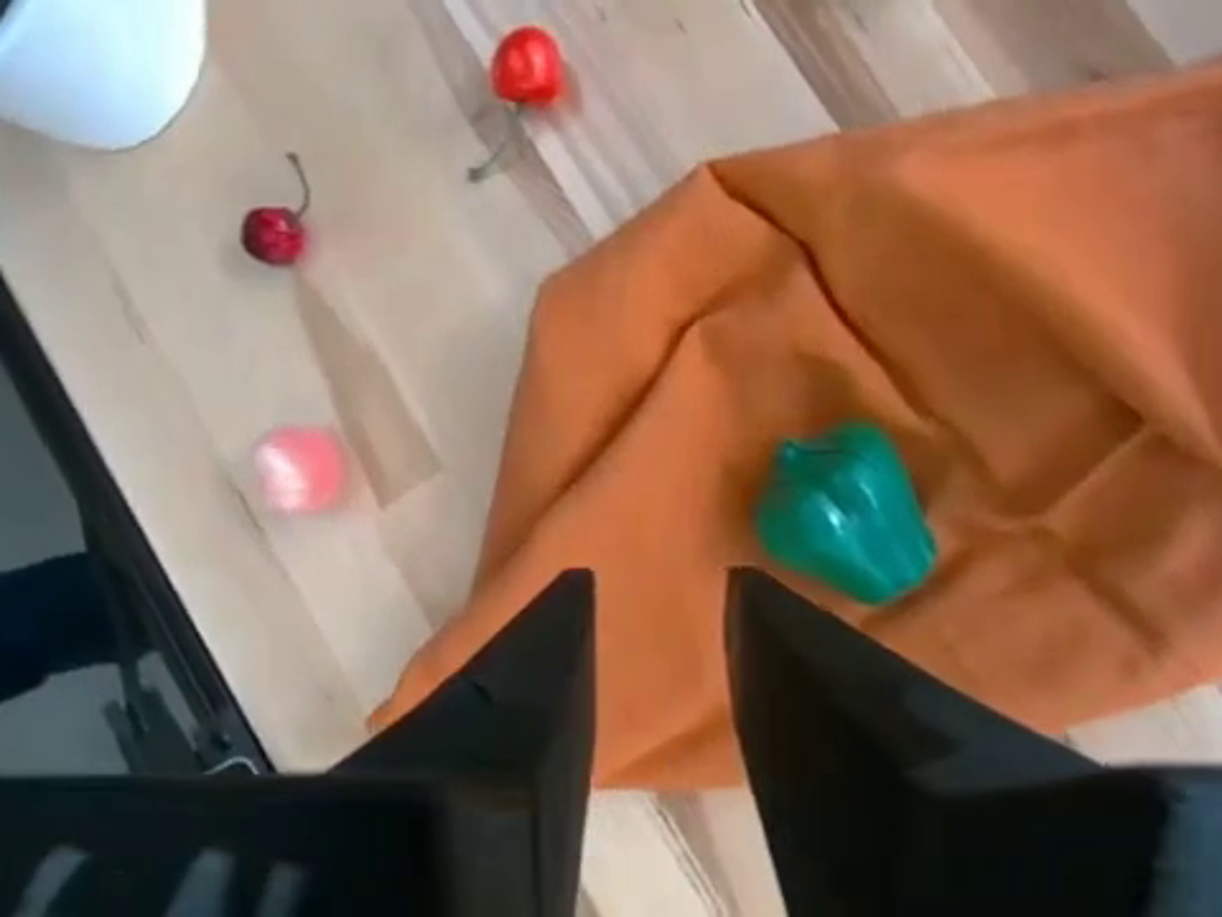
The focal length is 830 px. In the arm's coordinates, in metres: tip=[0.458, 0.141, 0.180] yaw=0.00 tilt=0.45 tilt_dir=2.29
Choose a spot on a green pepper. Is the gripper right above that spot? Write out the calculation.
Green pepper: pixel (849, 513)
Spot straight below the gripper: (775, 511)
Error right in the picture ≈ 0.021 m
Error up in the picture ≈ 0.000 m
Picture right, in the arm's axes = (cos(yaw), sin(yaw)) = (cos(0.00), sin(0.00)) = (1.000, 0.000)
Picture up, in the arm's axes = (-sin(yaw), cos(yaw)) = (0.000, 1.000)
Move = error right × picture right + error up × picture up = 0.021 × (1.000, 0.000) + 0.000 × (0.000, 1.000) = (0.021, 0.000) m
Target = tip + move = (0.458, 0.141) + (0.021, 0.000) = (0.479, 0.141) m
Distance to move = √(0.021² + 0.000²) = 0.021 m
Lined up (within 0.02 m)? 0.021 ≥ 0.02, so no
